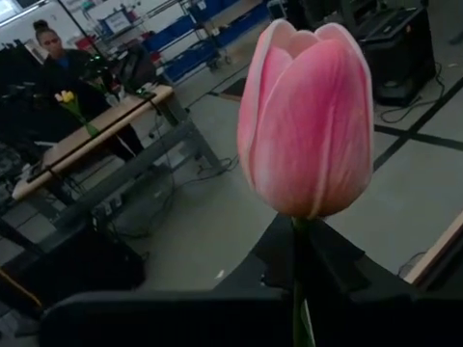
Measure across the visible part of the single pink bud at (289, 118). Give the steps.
Physical size: about 3.8 cm
Edge pixels: (239, 117), (373, 120)
Size in pixels = sqrt((373 - 239)^2 + (120 - 117)^2) = 134 px
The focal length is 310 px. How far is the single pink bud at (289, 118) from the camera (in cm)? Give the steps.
Distance = focal length * physical size / size in pixels = 310 * 3.8 / 134 = 8.8 cm
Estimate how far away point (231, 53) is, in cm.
528.7
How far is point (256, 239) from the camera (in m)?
1.94
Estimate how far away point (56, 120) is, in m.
2.53
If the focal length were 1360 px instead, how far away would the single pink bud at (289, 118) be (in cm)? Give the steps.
Distance = focal length * physical size / size in pixels = 1360 * 3.8 / 134 = 38.6 cm
